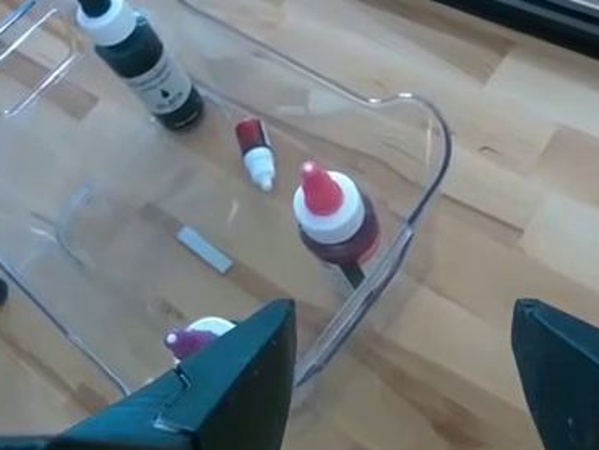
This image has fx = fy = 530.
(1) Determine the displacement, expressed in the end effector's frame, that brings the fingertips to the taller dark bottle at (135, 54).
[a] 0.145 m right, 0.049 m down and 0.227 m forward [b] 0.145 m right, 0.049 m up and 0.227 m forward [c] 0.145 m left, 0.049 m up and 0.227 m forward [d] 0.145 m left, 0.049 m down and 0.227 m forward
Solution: c
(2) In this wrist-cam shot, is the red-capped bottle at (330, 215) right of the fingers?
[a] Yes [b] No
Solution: b
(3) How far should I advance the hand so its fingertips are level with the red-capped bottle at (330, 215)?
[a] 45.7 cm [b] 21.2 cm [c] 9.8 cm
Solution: c
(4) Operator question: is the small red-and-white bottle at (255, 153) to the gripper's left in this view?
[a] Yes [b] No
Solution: a
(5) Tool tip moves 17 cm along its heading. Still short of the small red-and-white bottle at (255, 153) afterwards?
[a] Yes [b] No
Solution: a
